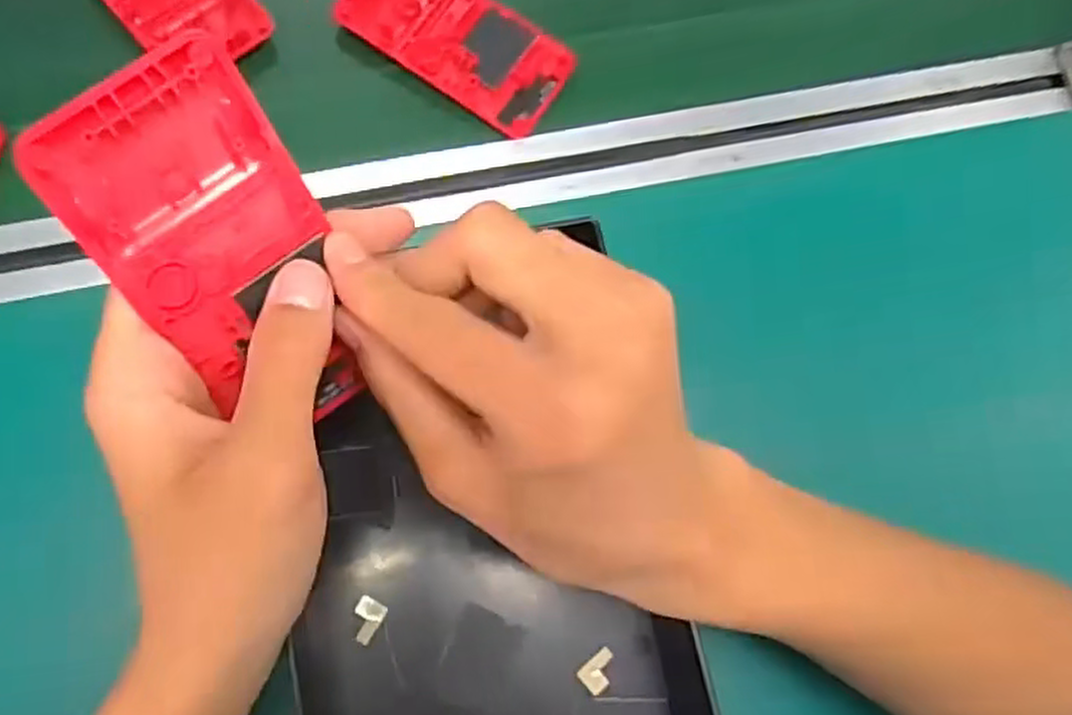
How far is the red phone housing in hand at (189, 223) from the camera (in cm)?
23.5
